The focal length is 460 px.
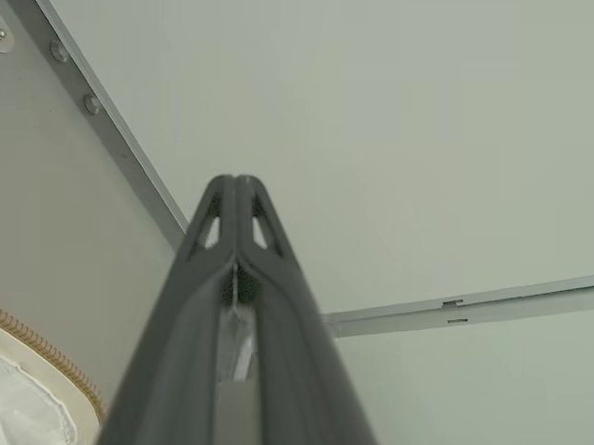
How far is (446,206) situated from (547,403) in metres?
0.590

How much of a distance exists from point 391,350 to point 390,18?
2.258 feet

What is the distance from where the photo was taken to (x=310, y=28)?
22.97 inches

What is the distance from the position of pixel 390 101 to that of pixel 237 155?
244mm

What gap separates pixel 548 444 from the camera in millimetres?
1194

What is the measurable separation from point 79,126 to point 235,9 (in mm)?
334

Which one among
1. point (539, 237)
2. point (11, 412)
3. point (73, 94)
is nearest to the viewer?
point (11, 412)

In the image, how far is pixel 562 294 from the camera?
0.887m

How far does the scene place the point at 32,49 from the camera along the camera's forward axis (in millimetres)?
626

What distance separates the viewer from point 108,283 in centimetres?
70.7

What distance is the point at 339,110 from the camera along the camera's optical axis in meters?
0.662

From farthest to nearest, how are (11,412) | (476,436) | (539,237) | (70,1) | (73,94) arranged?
(476,436), (539,237), (73,94), (70,1), (11,412)

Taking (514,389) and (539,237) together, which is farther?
(514,389)

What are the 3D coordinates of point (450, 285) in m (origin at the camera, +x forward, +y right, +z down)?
(0.886, 0.271, 0.109)

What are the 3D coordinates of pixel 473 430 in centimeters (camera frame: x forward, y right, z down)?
(118.7, 40.2, 47.8)

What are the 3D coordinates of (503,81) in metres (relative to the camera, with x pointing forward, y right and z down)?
(0.618, 0.267, -0.186)

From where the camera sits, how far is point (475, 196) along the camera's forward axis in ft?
2.462

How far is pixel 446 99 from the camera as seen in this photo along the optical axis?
64.1 cm

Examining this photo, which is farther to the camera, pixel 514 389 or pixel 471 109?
pixel 514 389

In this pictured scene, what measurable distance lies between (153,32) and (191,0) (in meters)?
0.074

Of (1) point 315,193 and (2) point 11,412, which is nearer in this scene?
(2) point 11,412

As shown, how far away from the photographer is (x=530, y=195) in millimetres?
742

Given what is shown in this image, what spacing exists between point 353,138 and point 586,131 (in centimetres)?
30.2
